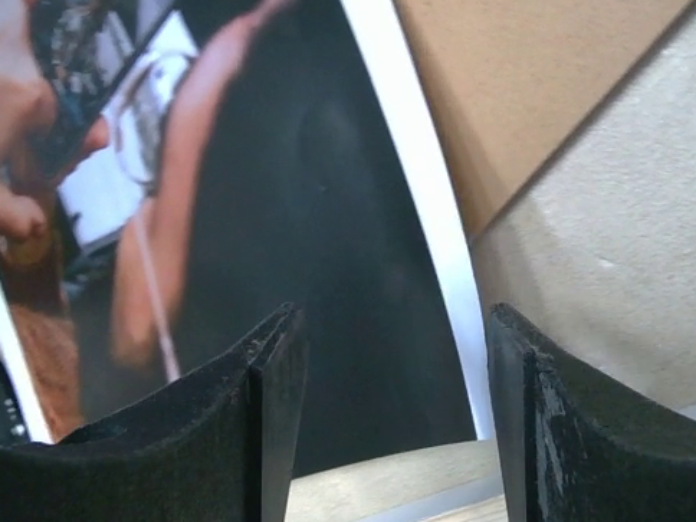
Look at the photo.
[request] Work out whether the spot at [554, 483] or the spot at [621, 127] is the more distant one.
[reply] Of the spot at [554, 483] and the spot at [621, 127], the camera is farther from the spot at [621, 127].
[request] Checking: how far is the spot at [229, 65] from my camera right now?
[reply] The distance between the lens and the spot at [229, 65] is 8.6 in.
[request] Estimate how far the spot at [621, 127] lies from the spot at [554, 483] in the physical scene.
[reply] The spot at [621, 127] lies at a distance from the spot at [554, 483] of about 3.8 in.
